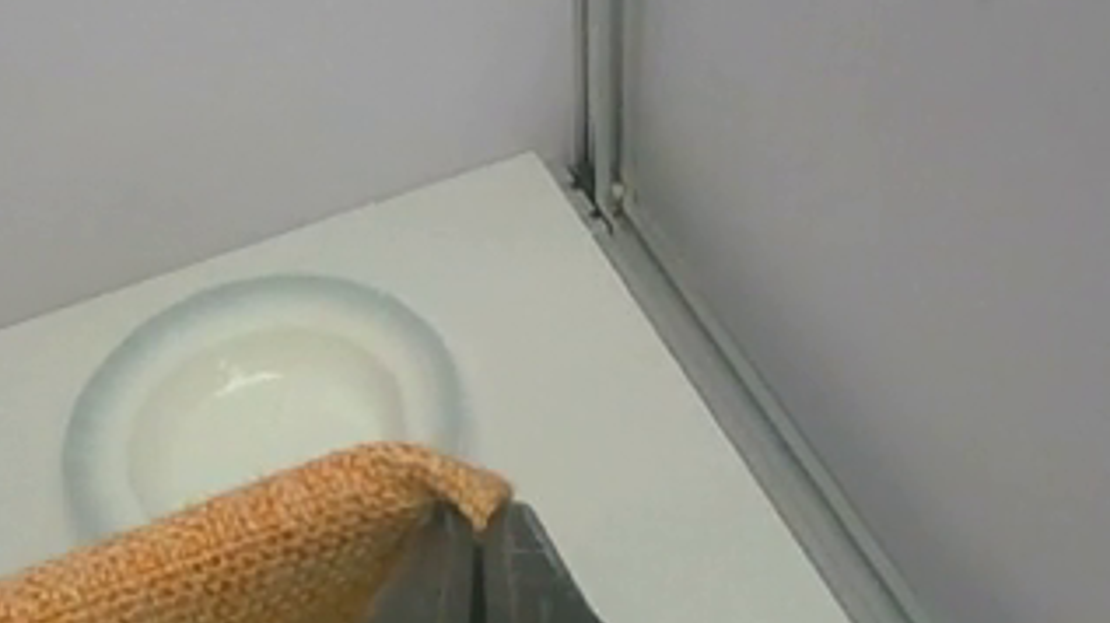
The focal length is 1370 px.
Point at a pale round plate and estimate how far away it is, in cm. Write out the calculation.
Position in the image: (250, 393)
Endpoints: (67, 433), (442, 344)
Apparent size = sqrt((442 - 67)^2 + (433 - 344)^2) = 385 px
Physical size: about 20.0 cm
Distance from the camera = focal length * physical size / apparent size = 1370 * 20.0 / 385 = 71.2 cm
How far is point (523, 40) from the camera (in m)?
0.80
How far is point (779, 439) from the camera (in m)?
0.75
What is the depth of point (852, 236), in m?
0.64
